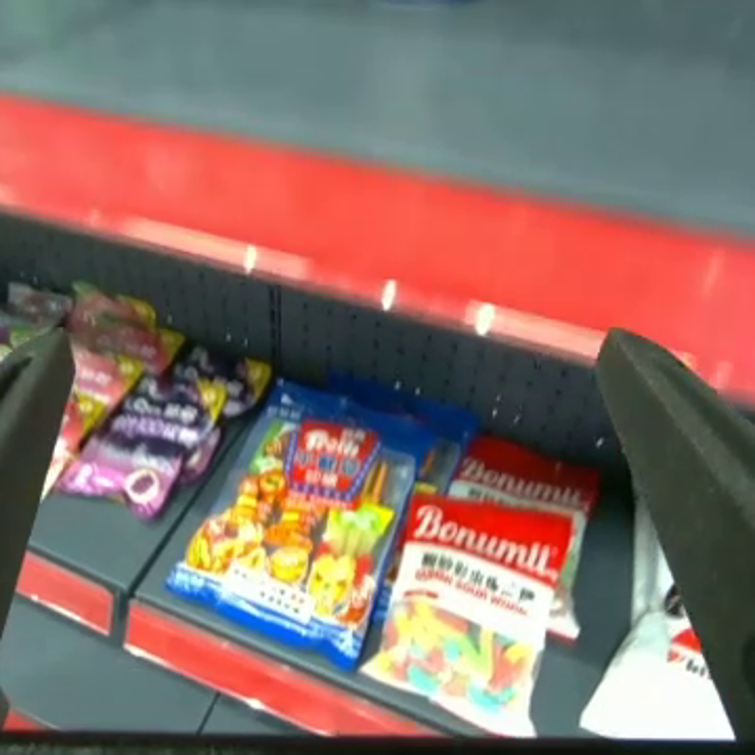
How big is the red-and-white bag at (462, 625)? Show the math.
Real size ≈ 16.1 cm
Endpoints: (447, 707), (485, 507)
Size in the image = √((485 - 447)² + (707 - 507)²) = 204 px
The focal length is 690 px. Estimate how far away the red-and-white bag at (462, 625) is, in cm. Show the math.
Distance from the camera = focal length × real size / size in the image = 690 × 16.1 / 204 = 54.5 cm
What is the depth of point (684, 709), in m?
0.469
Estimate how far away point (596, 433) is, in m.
0.637
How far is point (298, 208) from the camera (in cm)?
22.1
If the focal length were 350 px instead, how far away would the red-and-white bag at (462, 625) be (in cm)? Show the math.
Distance from the camera = focal length × real size / size in the image = 350 × 16.1 / 204 = 27.6 cm
